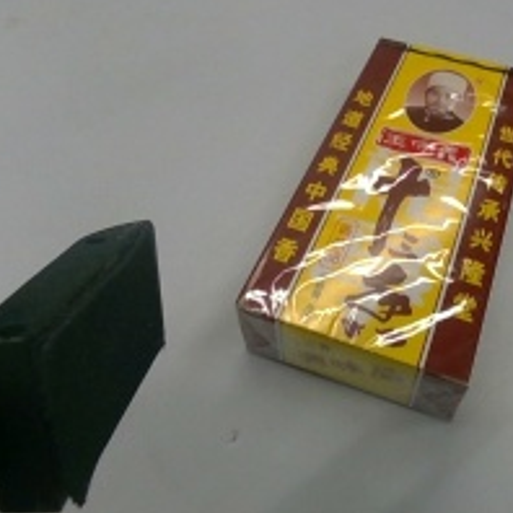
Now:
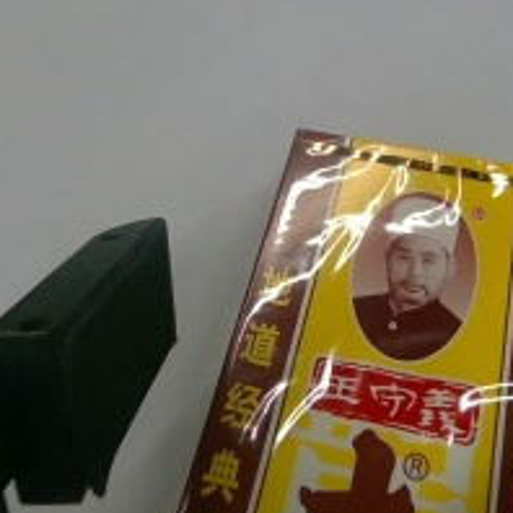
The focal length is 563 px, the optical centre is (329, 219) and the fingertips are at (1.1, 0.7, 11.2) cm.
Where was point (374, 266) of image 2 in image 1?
[418, 95]
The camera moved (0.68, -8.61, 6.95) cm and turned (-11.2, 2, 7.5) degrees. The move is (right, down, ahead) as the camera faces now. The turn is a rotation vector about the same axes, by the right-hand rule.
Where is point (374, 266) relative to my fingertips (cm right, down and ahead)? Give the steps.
Same point in image 1: (418, 95)
Lens distortion: small
Without the rotation = (418, 95) rotated by (11.2, -2, -7.5) degrees = (378, -36)
Shift in y = -36 - 266 = -302 px
Pixels from centre = -36 - 219 = -255 px
Depth = (focal length · move down - pixels from centre · move ahead) / shift = (563 · (-8.61) - (-255) · 6.95) / (-302) = (-4847.43 - (-1772.25)) / (-302) = -3075.18 / (-302) = 10.2 cm
Right of the camera = (x - centre x) · depth / focal length = (374 - 329) · 10.2 / 563 = 0.8 cm
Down from the camera = (y - centre y) · depth / focal length = (266 - 219) · 10.2 / 563 = 0.9 cm
Offset = (right, down, depth) - fingertips = (0.8, 0.9, 10.2) - (1.1, 0.7, 11.2) = (-0.3, 0.2, -1.0) cm
Between the fingers? yes
